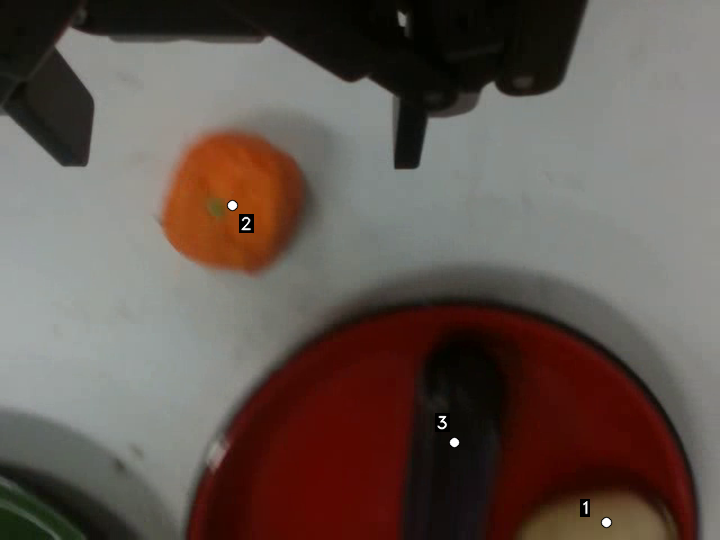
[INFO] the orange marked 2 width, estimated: 5.5 cm.
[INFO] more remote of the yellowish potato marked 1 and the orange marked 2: The yellowish potato.
